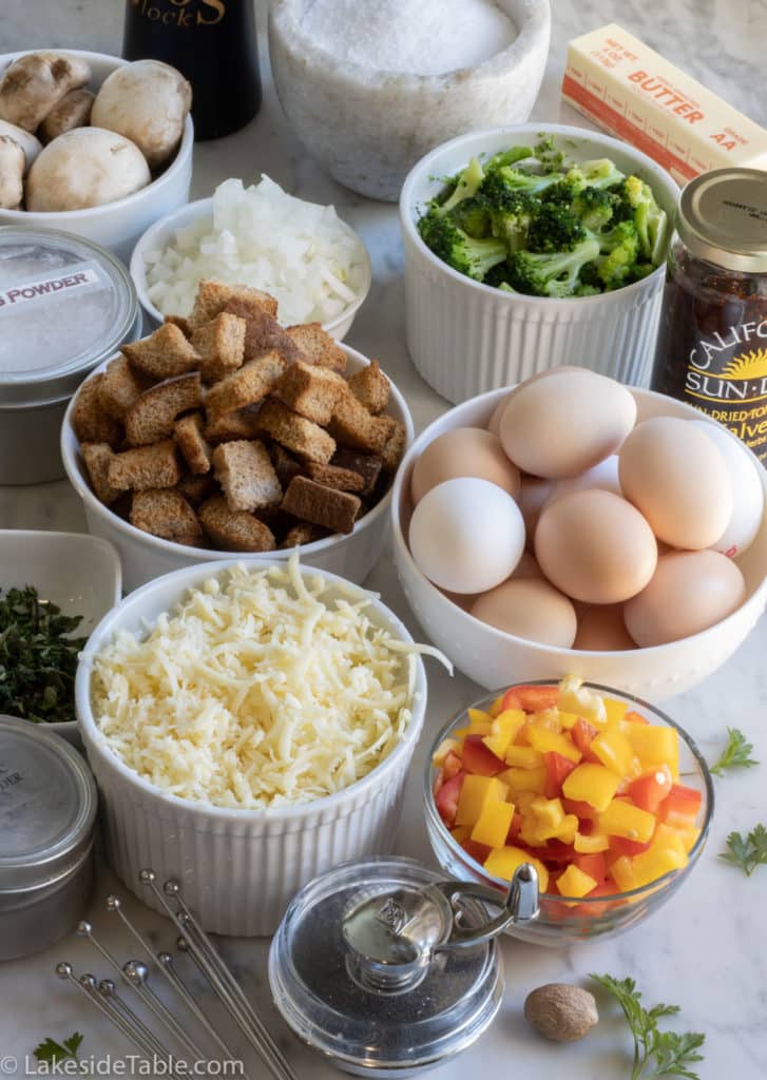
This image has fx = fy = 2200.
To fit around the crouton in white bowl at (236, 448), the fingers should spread 15 cm.
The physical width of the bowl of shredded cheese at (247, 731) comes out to 13 cm.
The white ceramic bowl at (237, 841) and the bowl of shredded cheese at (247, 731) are 4 cm apart.
